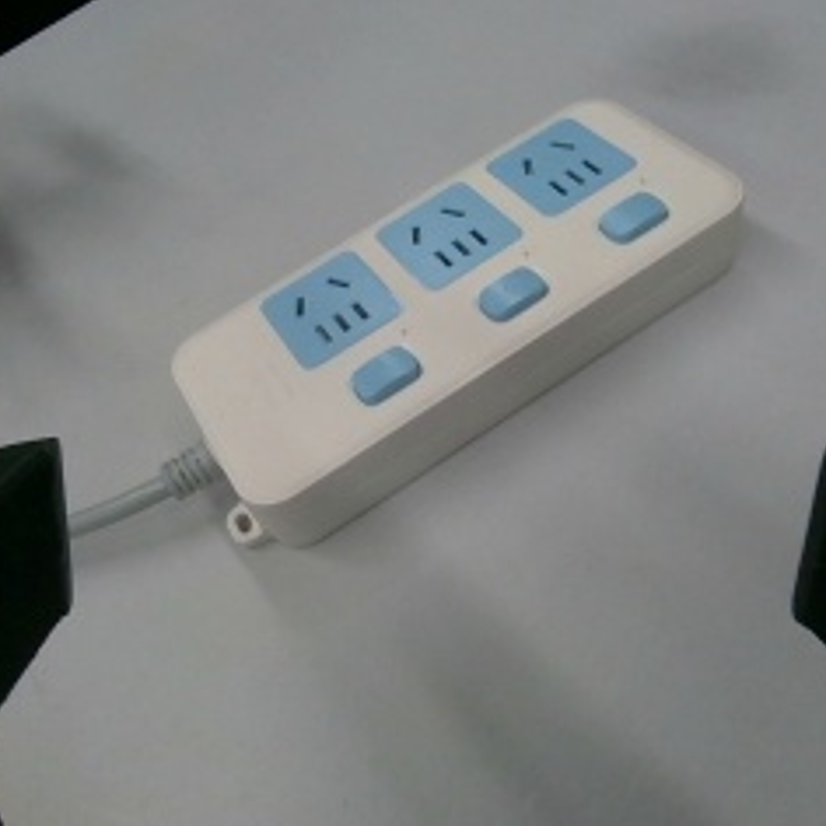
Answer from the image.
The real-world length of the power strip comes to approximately 6.5 inches.
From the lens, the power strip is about 8.2 inches away.
